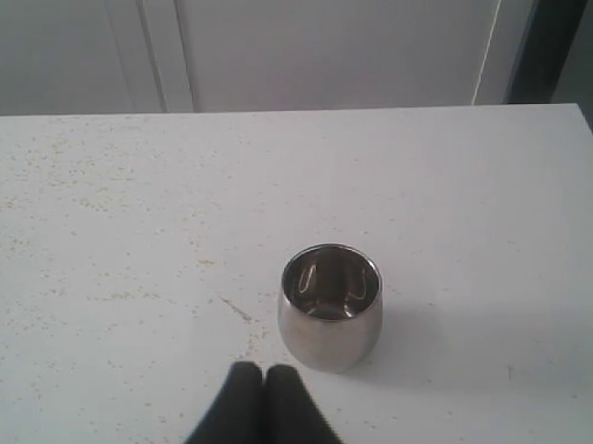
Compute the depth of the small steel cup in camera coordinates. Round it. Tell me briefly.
That's 18 inches.

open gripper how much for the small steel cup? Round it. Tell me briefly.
About 3 inches.

